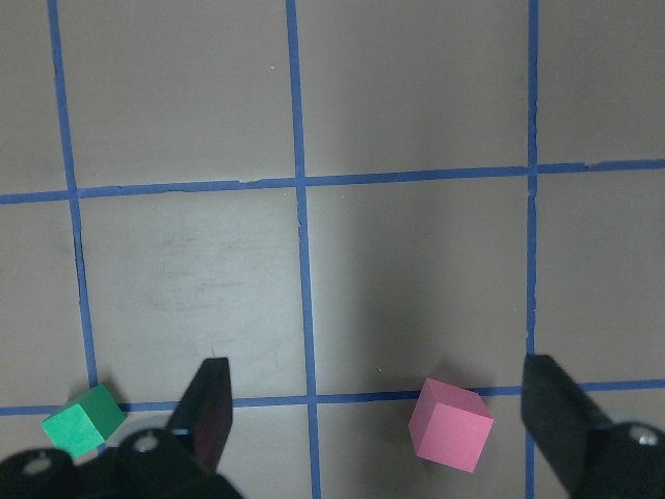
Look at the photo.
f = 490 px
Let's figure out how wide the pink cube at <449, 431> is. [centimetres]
7.9
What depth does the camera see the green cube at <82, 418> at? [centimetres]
49.2
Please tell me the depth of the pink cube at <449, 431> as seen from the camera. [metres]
0.470
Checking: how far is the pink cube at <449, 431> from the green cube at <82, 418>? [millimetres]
368
